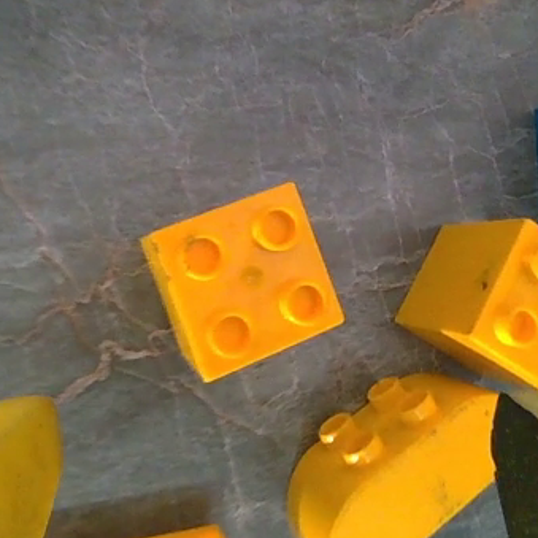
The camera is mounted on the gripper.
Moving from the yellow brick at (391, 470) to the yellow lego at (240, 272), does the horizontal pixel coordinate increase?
no

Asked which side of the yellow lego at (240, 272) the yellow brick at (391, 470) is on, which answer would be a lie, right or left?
left

